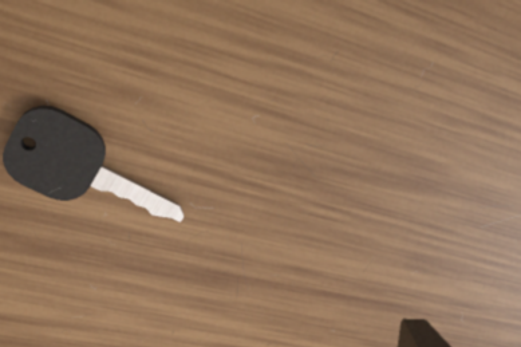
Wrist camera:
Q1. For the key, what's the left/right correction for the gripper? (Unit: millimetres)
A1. left: 28

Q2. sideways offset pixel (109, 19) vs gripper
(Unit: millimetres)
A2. left: 14

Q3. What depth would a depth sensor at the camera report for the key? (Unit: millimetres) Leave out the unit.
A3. 166

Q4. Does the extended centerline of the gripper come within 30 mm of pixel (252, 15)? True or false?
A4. false

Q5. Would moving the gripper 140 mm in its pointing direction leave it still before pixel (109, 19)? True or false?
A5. false

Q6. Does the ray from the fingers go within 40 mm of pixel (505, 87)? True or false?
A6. false

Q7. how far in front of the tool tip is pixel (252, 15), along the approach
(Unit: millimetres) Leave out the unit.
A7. 73

